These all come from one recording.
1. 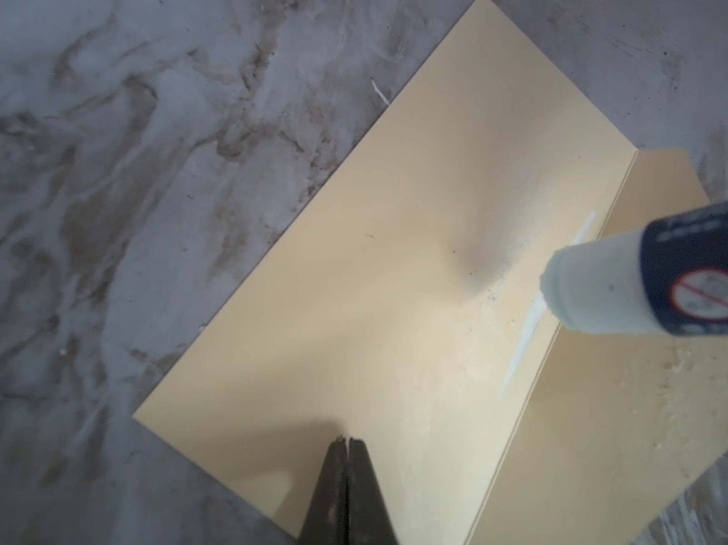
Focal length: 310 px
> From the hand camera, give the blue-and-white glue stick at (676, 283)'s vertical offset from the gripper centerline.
0.062 m up
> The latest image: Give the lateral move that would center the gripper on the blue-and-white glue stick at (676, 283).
0.064 m right
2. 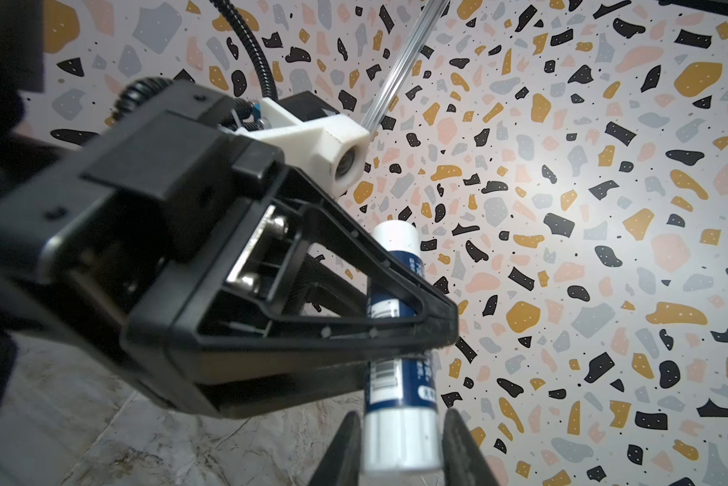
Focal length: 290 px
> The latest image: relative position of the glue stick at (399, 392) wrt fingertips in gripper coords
0.000 m right, then 0.010 m up, then 0.003 m forward
